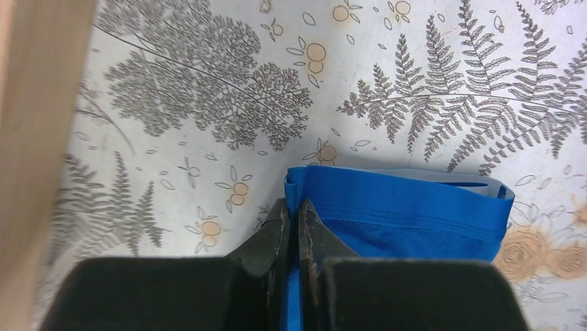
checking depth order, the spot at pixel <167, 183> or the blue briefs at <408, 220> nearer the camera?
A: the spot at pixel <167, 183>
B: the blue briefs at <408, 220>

B

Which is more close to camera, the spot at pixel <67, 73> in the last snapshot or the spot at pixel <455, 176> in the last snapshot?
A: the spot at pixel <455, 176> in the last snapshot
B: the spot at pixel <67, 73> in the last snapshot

B

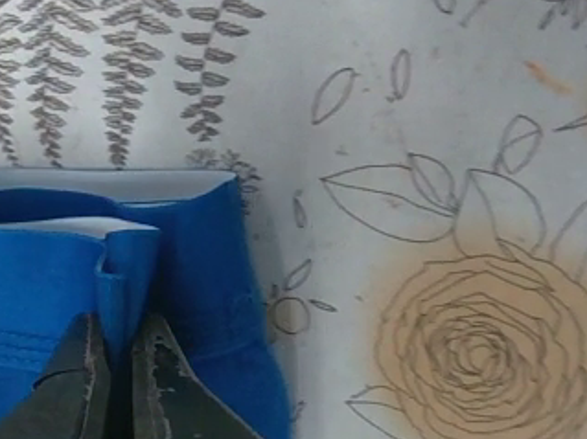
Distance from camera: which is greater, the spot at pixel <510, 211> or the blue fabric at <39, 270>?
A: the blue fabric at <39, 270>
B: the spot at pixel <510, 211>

B

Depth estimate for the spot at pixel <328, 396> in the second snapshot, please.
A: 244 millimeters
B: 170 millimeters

B

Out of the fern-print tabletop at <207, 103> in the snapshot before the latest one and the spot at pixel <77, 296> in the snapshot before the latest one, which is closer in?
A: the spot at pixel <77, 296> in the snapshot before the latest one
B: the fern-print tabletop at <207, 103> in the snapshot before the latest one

A

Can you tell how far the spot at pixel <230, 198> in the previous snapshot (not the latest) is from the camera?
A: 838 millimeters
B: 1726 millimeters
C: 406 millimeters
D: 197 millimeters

D

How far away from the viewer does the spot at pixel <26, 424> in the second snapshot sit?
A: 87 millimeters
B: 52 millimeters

A

